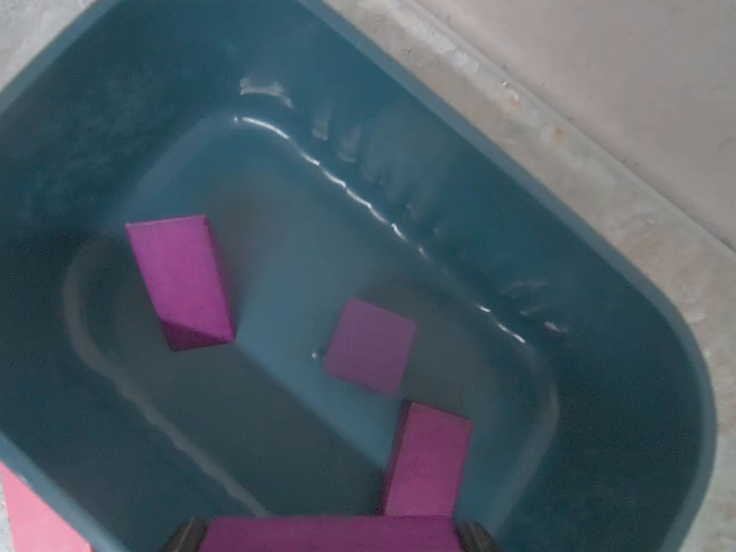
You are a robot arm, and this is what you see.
the wedge tip-to-tip length ... 5.4 centimetres
the wedge seen at (182, 278) distance from the small block seen at (369, 344) ... 8.1 centimetres
the wedge real width ... 3.1 centimetres
the small block grip opening ... 3.2 centimetres
distance from the teal storage bin seen at (31, 149) to the bar seen at (428, 461) ... 18.6 centimetres
